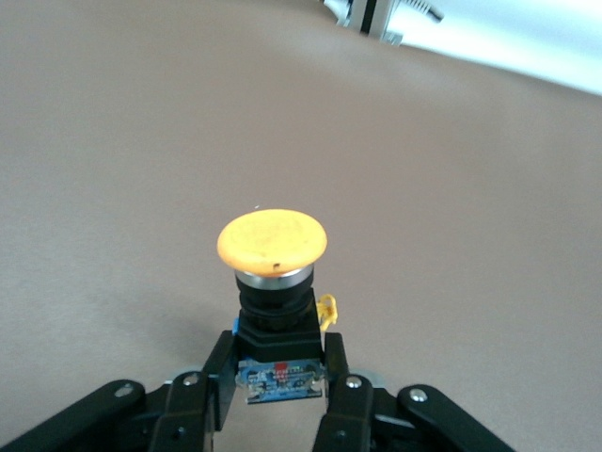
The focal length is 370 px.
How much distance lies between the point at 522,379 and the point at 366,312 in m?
0.108

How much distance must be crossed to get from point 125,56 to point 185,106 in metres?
0.102

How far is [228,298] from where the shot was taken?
0.246m

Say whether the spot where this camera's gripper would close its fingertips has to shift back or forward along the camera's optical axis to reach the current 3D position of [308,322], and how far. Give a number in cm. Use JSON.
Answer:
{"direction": "back", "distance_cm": 2.4}

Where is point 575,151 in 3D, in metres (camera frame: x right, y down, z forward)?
(0.265, -0.077, 0.353)

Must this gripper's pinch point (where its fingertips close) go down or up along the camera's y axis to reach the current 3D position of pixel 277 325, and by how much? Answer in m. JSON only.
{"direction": "up", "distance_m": 0.027}

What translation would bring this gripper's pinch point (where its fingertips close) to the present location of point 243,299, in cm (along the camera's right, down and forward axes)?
(-1.3, -3.6, -2.7)

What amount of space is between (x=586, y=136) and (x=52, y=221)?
0.490m

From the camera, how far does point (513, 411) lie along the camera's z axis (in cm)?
22.3

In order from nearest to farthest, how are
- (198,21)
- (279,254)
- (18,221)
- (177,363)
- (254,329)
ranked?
(279,254)
(254,329)
(177,363)
(18,221)
(198,21)

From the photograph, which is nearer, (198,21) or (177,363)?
(177,363)

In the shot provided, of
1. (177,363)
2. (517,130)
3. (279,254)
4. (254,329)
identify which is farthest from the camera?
(517,130)

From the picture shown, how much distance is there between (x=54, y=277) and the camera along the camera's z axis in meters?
0.243

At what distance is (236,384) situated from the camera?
0.153 meters

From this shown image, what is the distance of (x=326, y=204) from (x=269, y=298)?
0.175 metres

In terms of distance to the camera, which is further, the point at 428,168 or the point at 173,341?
the point at 428,168

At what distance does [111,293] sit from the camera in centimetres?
24.1

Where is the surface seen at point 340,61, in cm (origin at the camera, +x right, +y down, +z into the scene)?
(3.9, -18.3, 39.6)

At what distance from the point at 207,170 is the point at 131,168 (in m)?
0.061

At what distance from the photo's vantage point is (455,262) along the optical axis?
27.6cm

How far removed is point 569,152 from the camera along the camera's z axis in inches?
13.85

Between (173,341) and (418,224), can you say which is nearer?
(173,341)

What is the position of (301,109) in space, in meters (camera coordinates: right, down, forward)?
(-0.002, -0.116, 0.351)

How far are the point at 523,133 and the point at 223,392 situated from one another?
37.2 centimetres

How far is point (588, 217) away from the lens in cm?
31.1

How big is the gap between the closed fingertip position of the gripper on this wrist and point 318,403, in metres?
0.069

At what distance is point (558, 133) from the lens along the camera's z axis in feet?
1.199
